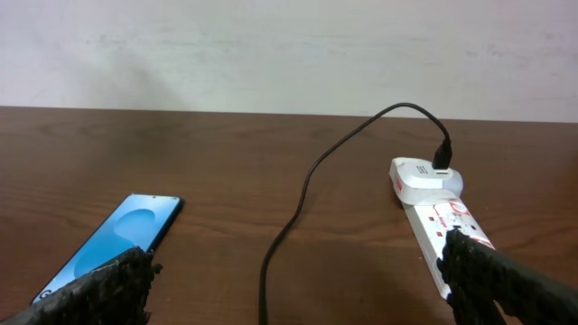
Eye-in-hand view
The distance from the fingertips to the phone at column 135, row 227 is 29 cm.
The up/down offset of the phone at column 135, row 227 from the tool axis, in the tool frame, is 13 cm down.
